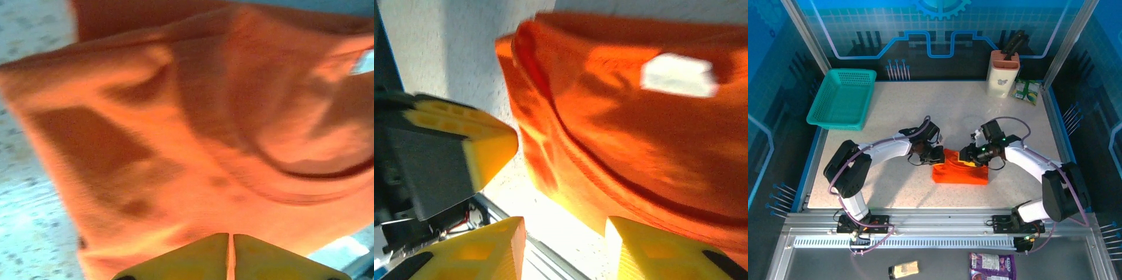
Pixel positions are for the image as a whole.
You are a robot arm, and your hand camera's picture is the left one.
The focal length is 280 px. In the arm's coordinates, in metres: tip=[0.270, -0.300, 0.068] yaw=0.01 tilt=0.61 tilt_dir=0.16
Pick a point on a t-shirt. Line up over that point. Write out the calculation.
T-shirt: at (234, 118)
Where the gripper would land: (194, 210)
Gap right in the picture: about 0.015 m
Gap up in the picture: about 0.038 m
Picture right, in the arm's axes = (cos(yaw), sin(yaw)) = (cos(0.01), sin(0.01)) = (1.000, 0.010)
Picture up, in the arm's axes = (-sin(yaw), cos(yaw)) = (-0.010, 1.000)
Move = gap right * picture right + gap up * picture up = 0.015 * (1.000, 0.010) + 0.038 * (-0.010, 1.000) = (0.015, 0.038) m
Target = tip + move = (0.270, -0.300) + (0.015, 0.038) = (0.285, -0.262) m
Distance to move = sqrt(0.015^2 + 0.038^2) = 0.041 m
Already lined up (within 0.02 m)? 0.041 >= 0.02, so no
